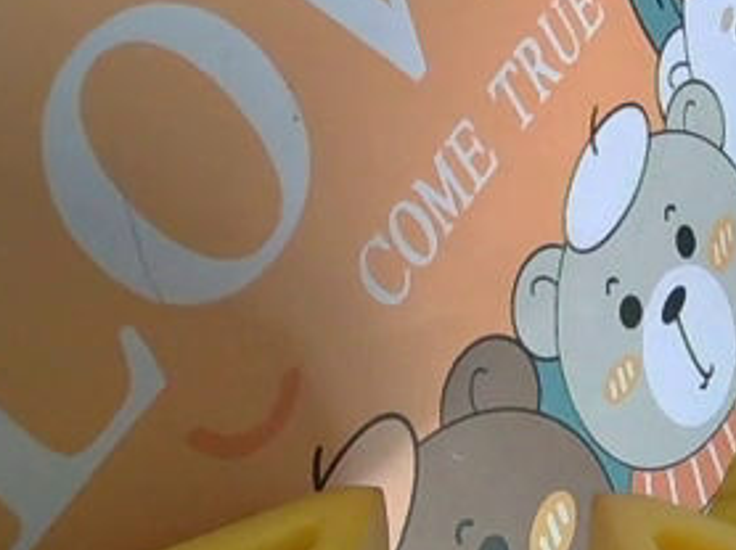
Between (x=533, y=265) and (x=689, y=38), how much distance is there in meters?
0.041

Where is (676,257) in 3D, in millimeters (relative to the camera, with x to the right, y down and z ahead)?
(40, -2, 131)

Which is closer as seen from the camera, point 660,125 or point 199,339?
point 199,339

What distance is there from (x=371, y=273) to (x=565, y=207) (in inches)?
1.12

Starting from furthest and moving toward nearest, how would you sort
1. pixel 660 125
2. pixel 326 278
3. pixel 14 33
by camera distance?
pixel 660 125 > pixel 326 278 > pixel 14 33

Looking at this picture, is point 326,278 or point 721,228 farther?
point 721,228

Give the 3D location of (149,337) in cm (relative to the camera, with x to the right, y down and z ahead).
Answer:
(-1.7, 0.5, 8.4)

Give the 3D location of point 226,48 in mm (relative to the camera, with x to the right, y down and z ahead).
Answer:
(-11, -19, 85)

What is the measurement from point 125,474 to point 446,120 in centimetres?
4.4

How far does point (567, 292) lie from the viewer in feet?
0.385

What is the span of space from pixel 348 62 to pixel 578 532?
0.210 feet

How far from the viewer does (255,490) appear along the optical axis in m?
0.092

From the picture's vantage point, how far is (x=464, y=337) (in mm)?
107

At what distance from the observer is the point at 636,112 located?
122mm

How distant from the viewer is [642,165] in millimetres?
124

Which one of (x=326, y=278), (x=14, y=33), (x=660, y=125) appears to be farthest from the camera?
(x=660, y=125)

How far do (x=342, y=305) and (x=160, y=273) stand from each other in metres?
0.019

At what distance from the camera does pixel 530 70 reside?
110 millimetres

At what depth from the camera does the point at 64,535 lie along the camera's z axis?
8.2cm

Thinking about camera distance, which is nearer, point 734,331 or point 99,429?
point 99,429

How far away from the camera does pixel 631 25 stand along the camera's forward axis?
121 mm

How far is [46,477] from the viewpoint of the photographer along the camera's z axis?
8.0cm
